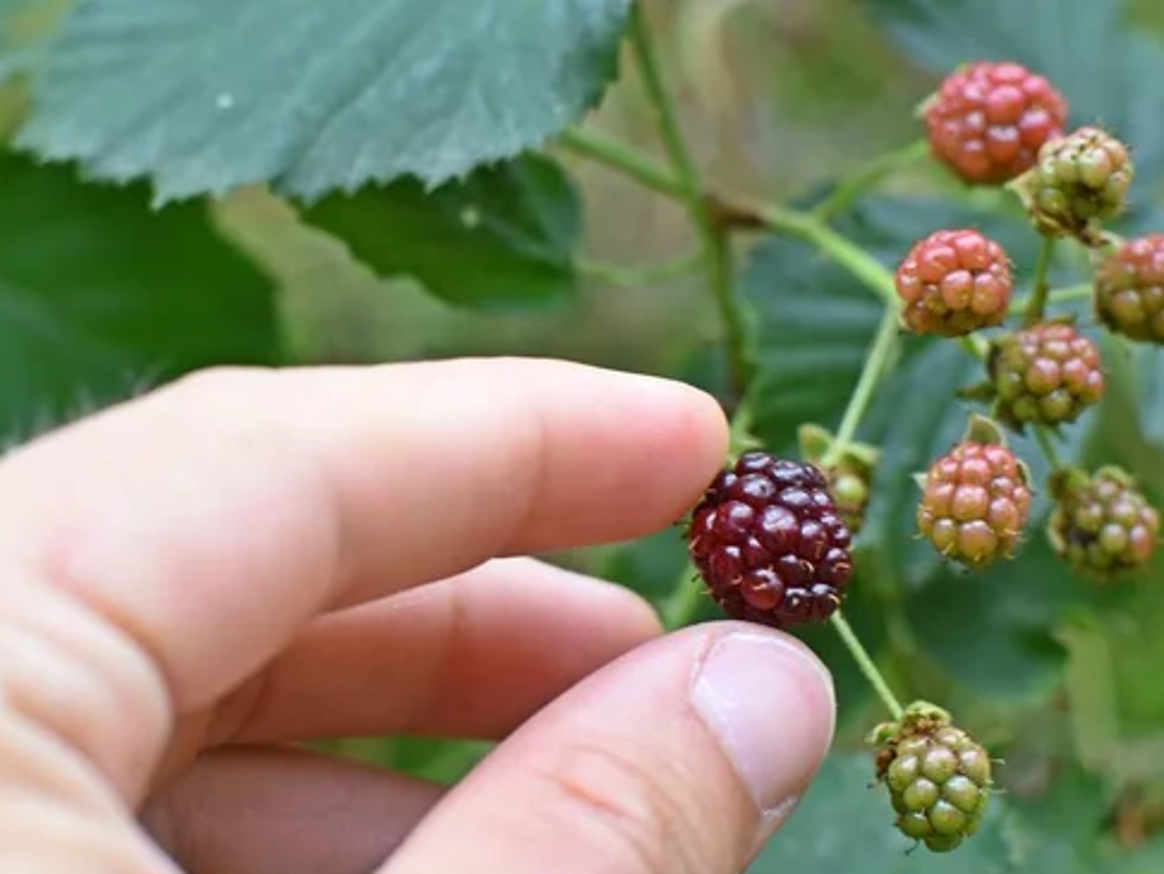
longest side of the berry cluster: 0.075m
grip width for the ripe blackberry at pixel (772,542): 0.015m
the berry cluster depth from viewpoint: 0.268m
the berry cluster - width: 0.037m
